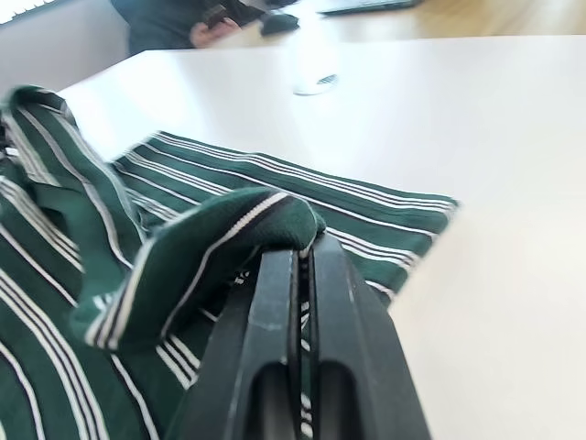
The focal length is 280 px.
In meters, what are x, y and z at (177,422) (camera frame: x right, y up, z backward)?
(-0.051, -0.083, -0.122)

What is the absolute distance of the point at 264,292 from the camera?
0.212 ft

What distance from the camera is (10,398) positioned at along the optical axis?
14.8 cm

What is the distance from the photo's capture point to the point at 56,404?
14.2 cm

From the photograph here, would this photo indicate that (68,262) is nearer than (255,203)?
No

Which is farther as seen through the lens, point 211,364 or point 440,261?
point 440,261

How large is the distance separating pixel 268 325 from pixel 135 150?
0.335m

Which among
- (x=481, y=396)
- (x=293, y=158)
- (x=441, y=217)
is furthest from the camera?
(x=293, y=158)

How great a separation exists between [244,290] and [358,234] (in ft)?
0.349

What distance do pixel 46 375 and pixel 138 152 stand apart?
0.776 ft

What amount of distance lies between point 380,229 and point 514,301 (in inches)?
2.70

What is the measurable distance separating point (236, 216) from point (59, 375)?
15.8cm

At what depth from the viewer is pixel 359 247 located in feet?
0.509

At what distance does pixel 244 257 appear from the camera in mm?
83

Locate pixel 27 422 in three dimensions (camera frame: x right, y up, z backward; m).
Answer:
(-0.138, -0.098, -0.139)

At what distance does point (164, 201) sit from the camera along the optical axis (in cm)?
23.4

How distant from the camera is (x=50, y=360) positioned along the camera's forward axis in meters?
0.159

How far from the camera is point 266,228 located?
7.7cm

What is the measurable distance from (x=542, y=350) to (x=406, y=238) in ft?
0.235

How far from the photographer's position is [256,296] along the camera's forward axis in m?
0.064

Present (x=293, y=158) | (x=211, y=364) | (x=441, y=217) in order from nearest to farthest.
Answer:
(x=211, y=364), (x=441, y=217), (x=293, y=158)

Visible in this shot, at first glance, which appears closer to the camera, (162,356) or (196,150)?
(162,356)

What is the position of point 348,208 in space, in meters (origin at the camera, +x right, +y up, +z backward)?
(0.035, 0.015, -0.176)
